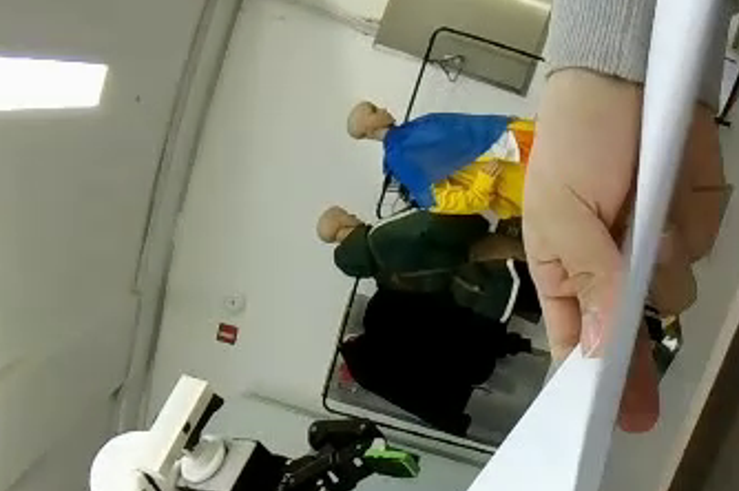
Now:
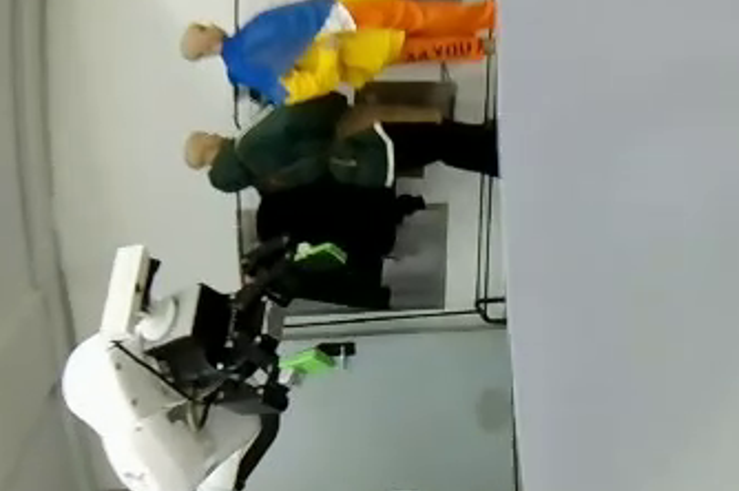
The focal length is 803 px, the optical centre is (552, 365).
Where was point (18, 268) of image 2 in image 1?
[123, 268]
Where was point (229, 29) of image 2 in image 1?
[398, 118]
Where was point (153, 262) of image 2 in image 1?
[216, 398]
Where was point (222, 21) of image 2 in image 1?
[395, 107]
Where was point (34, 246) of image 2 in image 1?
[145, 252]
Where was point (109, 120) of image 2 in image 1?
[257, 161]
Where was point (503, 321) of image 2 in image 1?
hidden
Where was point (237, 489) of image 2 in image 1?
out of view
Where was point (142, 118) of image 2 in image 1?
[289, 171]
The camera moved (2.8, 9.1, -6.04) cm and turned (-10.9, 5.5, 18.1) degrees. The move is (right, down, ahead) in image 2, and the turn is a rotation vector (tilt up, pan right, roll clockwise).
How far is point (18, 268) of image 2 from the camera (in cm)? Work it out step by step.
Same point in image 1: (123, 268)
Lens distortion: too large to triangulate
Estimated depth ≈ 330.2 cm
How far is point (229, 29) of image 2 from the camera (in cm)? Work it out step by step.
Same point in image 1: (398, 118)
Lens distortion: too large to triangulate
Estimated depth ≈ 355.7 cm
